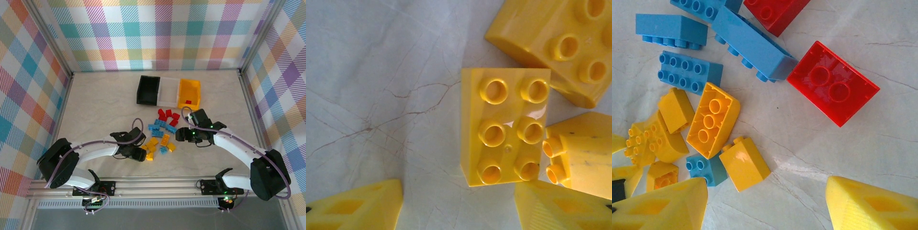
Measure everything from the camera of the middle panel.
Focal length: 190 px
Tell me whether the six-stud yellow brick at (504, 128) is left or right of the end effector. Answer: right
